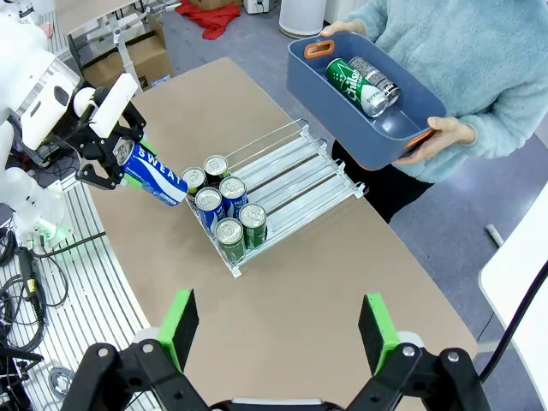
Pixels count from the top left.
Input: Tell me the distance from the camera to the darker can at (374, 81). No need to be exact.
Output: approximately 53 cm
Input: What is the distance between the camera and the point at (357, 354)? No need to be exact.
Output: approximately 60 cm
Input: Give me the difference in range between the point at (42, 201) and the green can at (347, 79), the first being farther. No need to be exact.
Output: approximately 19 cm
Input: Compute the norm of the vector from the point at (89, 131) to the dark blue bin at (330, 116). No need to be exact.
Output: approximately 41 cm
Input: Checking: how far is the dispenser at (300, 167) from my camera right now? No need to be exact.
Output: approximately 79 cm
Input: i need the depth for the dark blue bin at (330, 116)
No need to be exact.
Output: approximately 54 cm
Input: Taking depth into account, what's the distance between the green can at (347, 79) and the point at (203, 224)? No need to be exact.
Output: approximately 43 cm
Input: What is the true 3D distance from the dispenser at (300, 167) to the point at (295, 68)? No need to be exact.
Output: approximately 29 cm
